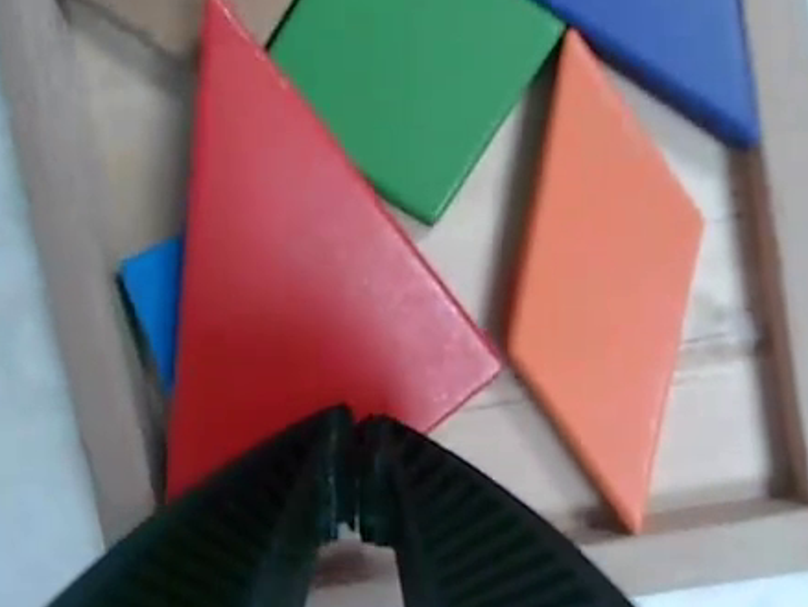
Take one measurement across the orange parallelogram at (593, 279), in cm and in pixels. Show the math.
Real span ≈ 2.8 cm
Opposite edges: (513, 263), (690, 300)
Apparent span = √((690 - 513)² + (300 - 263)²) = 181 px
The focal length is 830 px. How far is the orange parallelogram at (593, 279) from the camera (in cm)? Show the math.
Distance from the camera = focal length · real span / apparent span = 830 · 2.8 / 181 = 12.8 cm
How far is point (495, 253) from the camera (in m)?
0.140
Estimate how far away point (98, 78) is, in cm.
14.0
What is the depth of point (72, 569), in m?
0.149
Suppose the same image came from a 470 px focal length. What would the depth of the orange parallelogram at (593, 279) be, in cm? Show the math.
Distance from the camera = focal length · real span / apparent span = 470 · 2.8 / 181 = 7.3 cm
